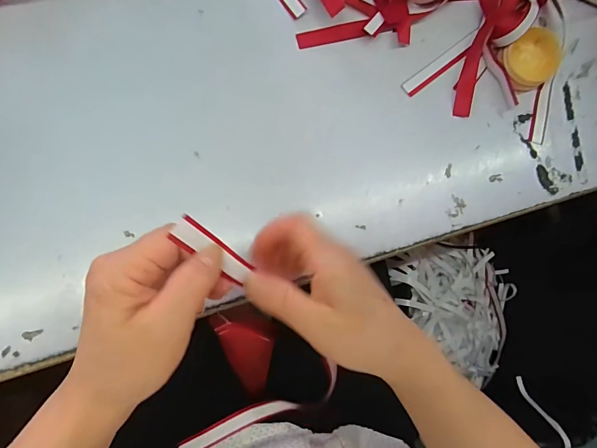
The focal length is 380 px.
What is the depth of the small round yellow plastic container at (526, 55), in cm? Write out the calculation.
Endpoints: (507, 74), (560, 42)
Actual size ≈ 6.2 cm
Size in pixels = √((560 - 507)² + (74 - 42)²) = 62 px
Distance = focal length · actual size / size in pixels = 380 · 6.2 / 62 = 38.0 cm
